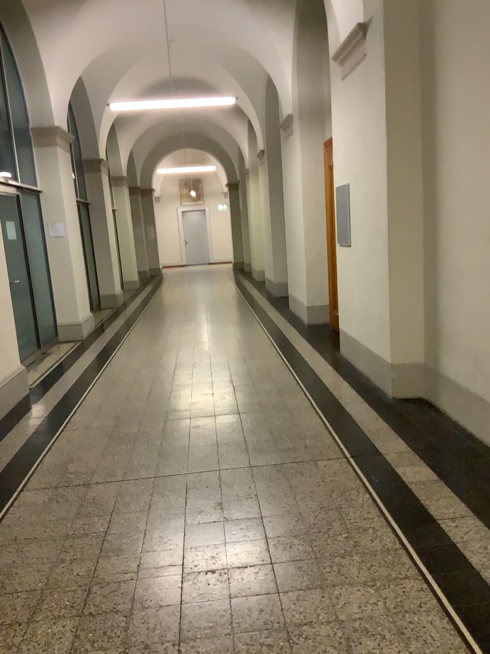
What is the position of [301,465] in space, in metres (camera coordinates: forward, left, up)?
(3.38, -0.36, -0.90)

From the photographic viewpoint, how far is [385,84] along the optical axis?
4.12m

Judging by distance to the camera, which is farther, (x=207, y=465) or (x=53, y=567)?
(x=207, y=465)

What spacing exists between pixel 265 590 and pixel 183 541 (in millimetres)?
541

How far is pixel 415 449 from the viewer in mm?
3455

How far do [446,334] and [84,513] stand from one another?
2.73 meters

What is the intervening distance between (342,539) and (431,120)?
9.75 feet

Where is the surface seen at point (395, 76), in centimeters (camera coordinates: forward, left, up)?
(407, -114, 182)

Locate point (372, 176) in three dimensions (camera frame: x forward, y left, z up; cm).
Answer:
(456, -108, 120)

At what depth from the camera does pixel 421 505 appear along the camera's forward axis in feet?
9.15

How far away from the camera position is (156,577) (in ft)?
7.79

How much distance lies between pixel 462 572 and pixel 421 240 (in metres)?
2.65

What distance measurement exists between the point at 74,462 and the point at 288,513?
5.19 ft

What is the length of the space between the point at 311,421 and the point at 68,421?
6.43ft

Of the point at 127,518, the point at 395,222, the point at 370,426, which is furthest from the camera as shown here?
the point at 395,222

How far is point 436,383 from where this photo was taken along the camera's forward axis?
418cm

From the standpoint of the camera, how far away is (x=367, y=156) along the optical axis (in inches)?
181

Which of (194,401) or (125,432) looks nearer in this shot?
(125,432)

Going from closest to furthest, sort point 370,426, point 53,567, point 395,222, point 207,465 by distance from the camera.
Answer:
point 53,567, point 207,465, point 370,426, point 395,222

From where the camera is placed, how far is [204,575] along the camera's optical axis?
7.77 ft

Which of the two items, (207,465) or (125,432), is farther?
(125,432)

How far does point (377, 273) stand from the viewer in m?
4.68

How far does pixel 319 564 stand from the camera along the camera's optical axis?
93.7 inches
